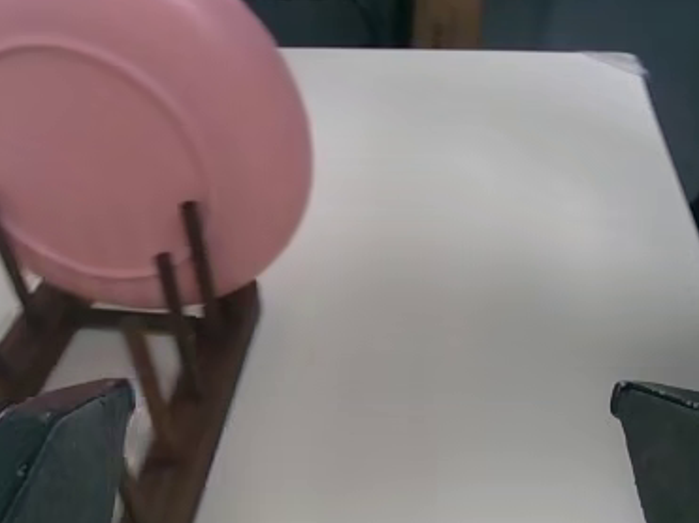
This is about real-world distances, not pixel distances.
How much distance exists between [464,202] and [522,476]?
196 mm

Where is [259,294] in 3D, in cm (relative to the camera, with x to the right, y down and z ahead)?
(-4.5, 1.7, 37.1)

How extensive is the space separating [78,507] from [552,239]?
373 millimetres

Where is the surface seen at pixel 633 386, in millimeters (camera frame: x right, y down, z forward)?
(40, 18, 105)

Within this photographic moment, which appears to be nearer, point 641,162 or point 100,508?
point 100,508

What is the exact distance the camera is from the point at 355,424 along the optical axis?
32.1 cm

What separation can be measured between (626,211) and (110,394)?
1.304ft

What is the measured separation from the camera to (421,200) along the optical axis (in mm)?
455

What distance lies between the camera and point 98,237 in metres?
0.317

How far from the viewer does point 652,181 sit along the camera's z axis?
464 millimetres

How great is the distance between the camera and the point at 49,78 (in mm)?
272

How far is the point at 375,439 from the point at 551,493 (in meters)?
0.074

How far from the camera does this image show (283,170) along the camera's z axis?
11.58 inches

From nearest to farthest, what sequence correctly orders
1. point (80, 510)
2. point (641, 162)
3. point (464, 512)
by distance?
point (80, 510) → point (464, 512) → point (641, 162)

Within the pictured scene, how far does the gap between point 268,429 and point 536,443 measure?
0.374 feet

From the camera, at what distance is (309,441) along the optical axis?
31.3 cm

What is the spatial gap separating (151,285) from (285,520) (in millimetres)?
120

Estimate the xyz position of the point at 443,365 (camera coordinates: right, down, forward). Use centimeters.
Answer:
(4.4, 4.9, 34.9)

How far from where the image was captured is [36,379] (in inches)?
13.16

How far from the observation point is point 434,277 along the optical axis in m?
0.399

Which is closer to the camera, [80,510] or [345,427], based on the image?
[80,510]

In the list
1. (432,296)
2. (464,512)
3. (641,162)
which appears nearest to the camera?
(464,512)

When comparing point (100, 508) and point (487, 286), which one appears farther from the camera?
point (487, 286)
